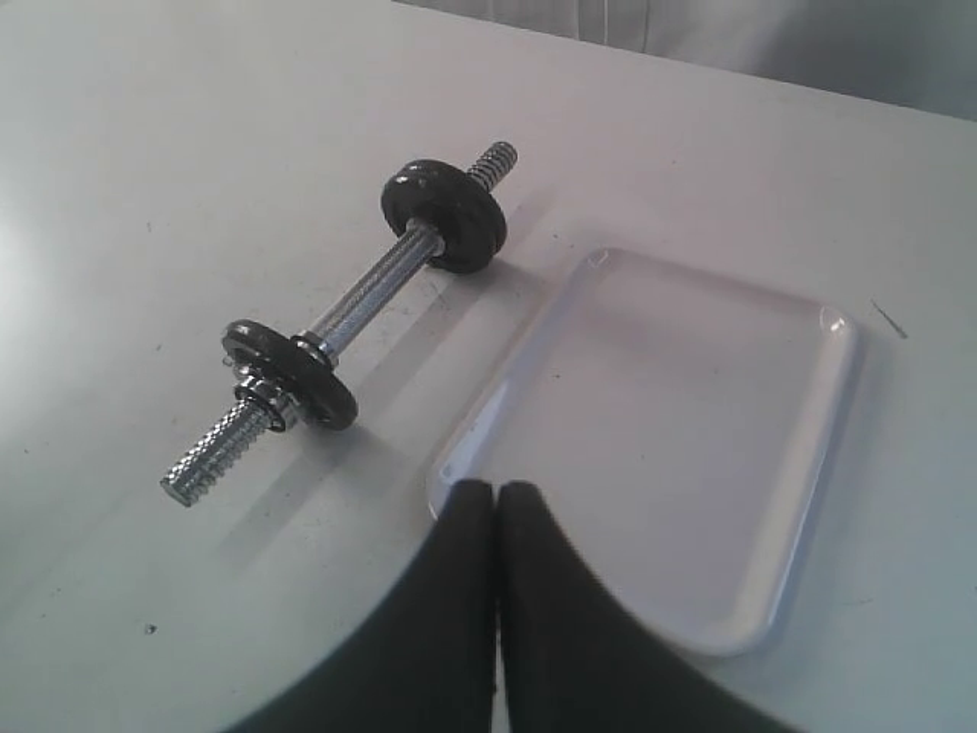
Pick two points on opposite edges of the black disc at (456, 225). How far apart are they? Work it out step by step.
Actual size ≈ 8.4 cm
Opposite edges: (398, 173), (491, 257)
Size in the image = sqrt((491 - 398)^2 + (257 - 173)^2) = 125 px
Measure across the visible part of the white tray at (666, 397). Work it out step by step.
Actual size ≈ 19.4 cm
Opposite edges: (484, 389), (811, 494)
Size in the image = sqrt((811 - 484)^2 + (494 - 389)^2) = 343 px
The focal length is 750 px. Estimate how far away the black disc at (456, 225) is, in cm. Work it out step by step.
Distance = focal length * actual size / size in the image = 750 * 8.4 / 125 = 50.4 cm
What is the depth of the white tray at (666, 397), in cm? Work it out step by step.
Distance = focal length * actual size / size in the image = 750 * 19.4 / 343 = 42.4 cm
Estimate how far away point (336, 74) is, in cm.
78.3
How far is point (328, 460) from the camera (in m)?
0.447
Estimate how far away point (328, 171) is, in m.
0.657
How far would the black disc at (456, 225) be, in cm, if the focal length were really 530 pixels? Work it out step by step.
Distance = focal length * actual size / size in the image = 530 * 8.4 / 125 = 35.6 cm
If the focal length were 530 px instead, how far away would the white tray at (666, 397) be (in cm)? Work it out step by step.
Distance = focal length * actual size / size in the image = 530 * 19.4 / 343 = 30.0 cm
